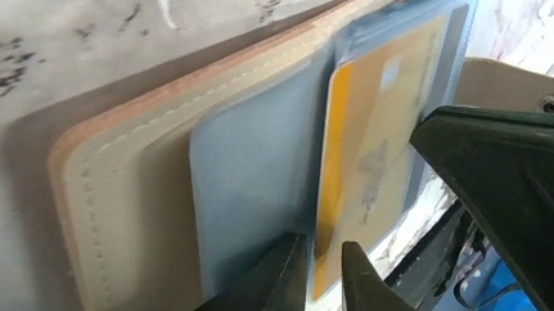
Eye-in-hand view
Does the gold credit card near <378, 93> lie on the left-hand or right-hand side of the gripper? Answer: right
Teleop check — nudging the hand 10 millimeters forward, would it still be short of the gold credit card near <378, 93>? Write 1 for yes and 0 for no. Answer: 1
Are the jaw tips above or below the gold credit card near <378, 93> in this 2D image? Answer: below
